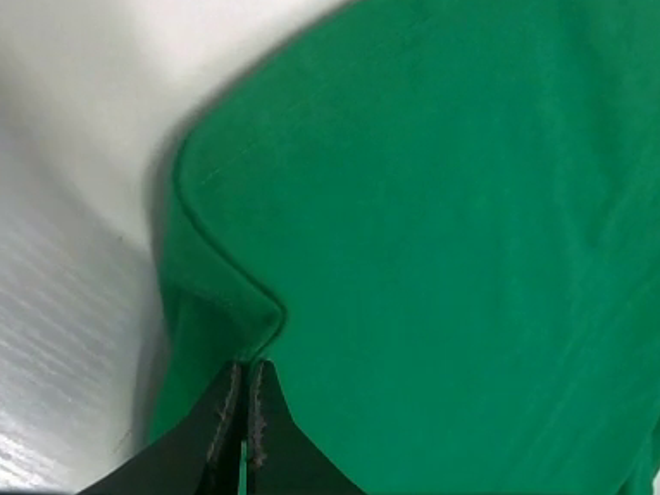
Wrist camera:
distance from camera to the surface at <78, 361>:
16.3 centimetres
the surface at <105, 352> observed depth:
16.7 centimetres
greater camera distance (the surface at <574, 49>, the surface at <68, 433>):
the surface at <574, 49>
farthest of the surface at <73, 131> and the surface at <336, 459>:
the surface at <336, 459>
